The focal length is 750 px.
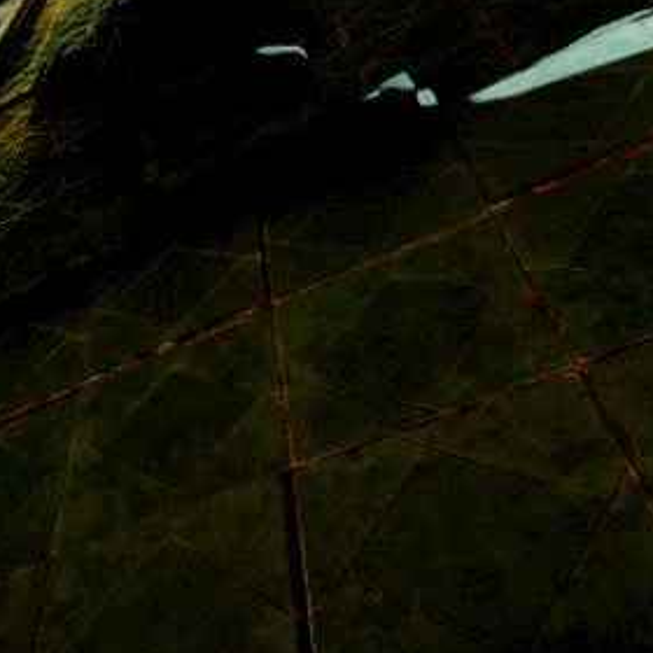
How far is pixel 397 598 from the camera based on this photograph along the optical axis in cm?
224

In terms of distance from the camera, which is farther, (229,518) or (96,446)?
(96,446)

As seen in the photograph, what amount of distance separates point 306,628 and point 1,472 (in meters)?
2.08

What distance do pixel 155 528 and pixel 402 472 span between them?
996 millimetres

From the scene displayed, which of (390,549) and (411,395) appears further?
(411,395)

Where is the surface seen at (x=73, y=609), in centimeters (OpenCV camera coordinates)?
(-96, 108, 265)

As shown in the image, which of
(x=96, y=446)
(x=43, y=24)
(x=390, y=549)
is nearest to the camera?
(x=390, y=549)

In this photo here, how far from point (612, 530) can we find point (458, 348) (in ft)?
3.29

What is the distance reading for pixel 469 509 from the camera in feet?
7.84

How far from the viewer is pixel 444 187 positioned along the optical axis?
3.85m

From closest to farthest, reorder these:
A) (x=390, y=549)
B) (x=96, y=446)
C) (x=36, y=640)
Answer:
(x=390, y=549), (x=36, y=640), (x=96, y=446)

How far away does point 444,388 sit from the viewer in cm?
283

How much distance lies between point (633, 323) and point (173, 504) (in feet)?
6.10

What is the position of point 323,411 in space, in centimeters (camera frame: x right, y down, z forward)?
(-2, 36, 300)

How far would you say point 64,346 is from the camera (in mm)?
4218

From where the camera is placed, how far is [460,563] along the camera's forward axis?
2256 mm

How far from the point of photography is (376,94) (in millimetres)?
4451

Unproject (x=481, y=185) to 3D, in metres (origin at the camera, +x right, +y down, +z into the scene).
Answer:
(0.72, -0.64, 3.69)

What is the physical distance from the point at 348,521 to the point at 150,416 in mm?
1287

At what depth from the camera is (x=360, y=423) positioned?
9.41 feet

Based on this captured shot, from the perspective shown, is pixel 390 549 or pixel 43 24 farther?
pixel 43 24

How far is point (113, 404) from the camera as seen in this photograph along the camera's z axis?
3.61m

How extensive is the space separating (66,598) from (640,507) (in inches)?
80.8
